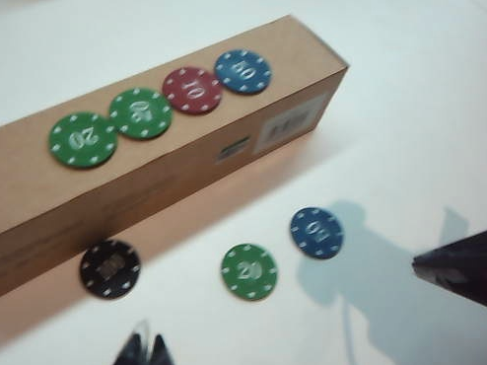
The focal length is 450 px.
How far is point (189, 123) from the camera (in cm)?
27.2
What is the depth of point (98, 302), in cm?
27.5
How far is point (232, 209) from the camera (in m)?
0.320
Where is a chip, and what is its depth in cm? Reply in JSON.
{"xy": [249, 268], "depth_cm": 29.7}
